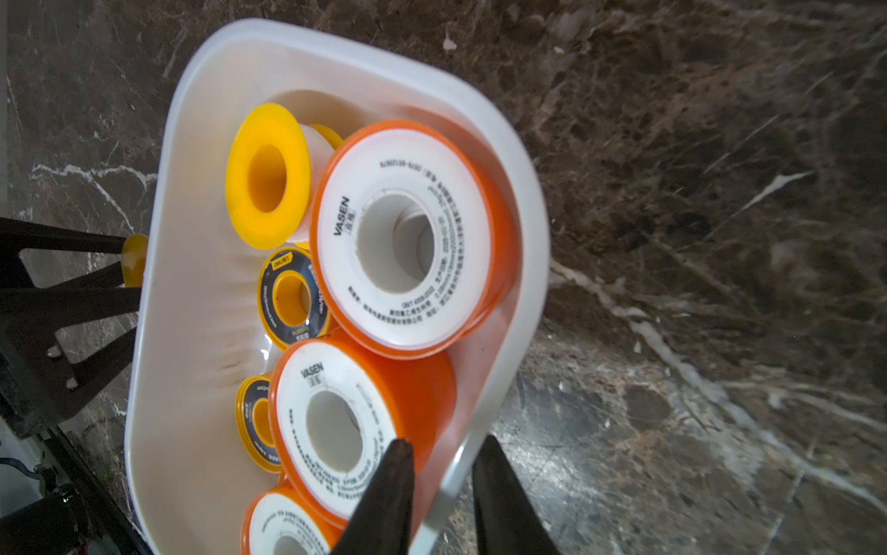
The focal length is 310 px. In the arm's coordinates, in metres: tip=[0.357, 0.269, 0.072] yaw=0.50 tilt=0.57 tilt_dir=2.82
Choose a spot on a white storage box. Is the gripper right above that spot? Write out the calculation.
White storage box: at (189, 482)
Where the gripper would land: (443, 452)
Offset right in the picture ≈ -0.172 m
Offset up in the picture ≈ -0.069 m
Picture right, in the arm's axes = (cos(yaw), sin(yaw)) = (cos(0.50), sin(0.50)) = (0.878, 0.479)
Picture up, in the arm's axes = (-sin(yaw), cos(yaw)) = (-0.479, 0.878)
Move = offset right · picture right + offset up · picture up = -0.172 · (0.878, 0.479) + (-0.069) · (-0.479, 0.878) = (-0.118, -0.143) m
Goal = tip + move = (0.357, 0.269) + (-0.118, -0.143) = (0.239, 0.126) m
Length of the move = √((-0.118)² + (-0.143)²) = 0.185 m
Lined up (within 0.02 m)? 0.185 ≥ 0.02, so no
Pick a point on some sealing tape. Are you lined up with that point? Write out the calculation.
Sealing tape: at (282, 521)
Where the gripper would land: (443, 452)
Offset right in the picture ≈ -0.083 m
Offset up in the picture ≈ -0.054 m
Picture right, in the arm's axes = (cos(yaw), sin(yaw)) = (cos(0.50), sin(0.50)) = (0.878, 0.479)
Picture up, in the arm's axes = (-sin(yaw), cos(yaw)) = (-0.479, 0.878)
Move = offset right · picture right + offset up · picture up = -0.083 · (0.878, 0.479) + (-0.054) · (-0.479, 0.878) = (-0.047, -0.087) m
Goal = tip + move = (0.357, 0.269) + (-0.047, -0.087) = (0.310, 0.182) m
Length of the move = √((-0.047)² + (-0.087)²) = 0.099 m
Lined up (within 0.02 m)? 0.099 ≥ 0.02, so no
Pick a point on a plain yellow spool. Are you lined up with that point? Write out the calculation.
Plain yellow spool: at (269, 158)
Where the gripper would land: (443, 452)
Offset right in the picture ≈ -0.089 m
Offset up in the picture ≈ 0.096 m
Picture right, in the arm's axes = (cos(yaw), sin(yaw)) = (cos(0.50), sin(0.50)) = (0.878, 0.479)
Picture up, in the arm's axes = (-sin(yaw), cos(yaw)) = (-0.479, 0.878)
Move = offset right · picture right + offset up · picture up = -0.089 · (0.878, 0.479) + 0.096 · (-0.479, 0.878) = (-0.124, 0.042) m
Goal = tip + move = (0.357, 0.269) + (-0.124, 0.042) = (0.233, 0.311) m
Length of the move = √((-0.124)² + 0.042²) = 0.131 m
Lined up (within 0.02 m)? 0.131 ≥ 0.02, so no
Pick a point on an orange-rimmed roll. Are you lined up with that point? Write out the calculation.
Orange-rimmed roll: at (395, 287)
Where the gripper would land: (443, 452)
Offset right in the picture ≈ -0.021 m
Offset up in the picture ≈ 0.047 m
Picture right, in the arm's axes = (cos(yaw), sin(yaw)) = (cos(0.50), sin(0.50)) = (0.878, 0.479)
Picture up, in the arm's axes = (-sin(yaw), cos(yaw)) = (-0.479, 0.878)
Move = offset right · picture right + offset up · picture up = -0.021 · (0.878, 0.479) + 0.047 · (-0.479, 0.878) = (-0.041, 0.031) m
Goal = tip + move = (0.357, 0.269) + (-0.041, 0.031) = (0.316, 0.300) m
Length of the move = √((-0.041)² + 0.031²) = 0.051 m
Lined up (within 0.02 m)? 0.051 ≥ 0.02, so no
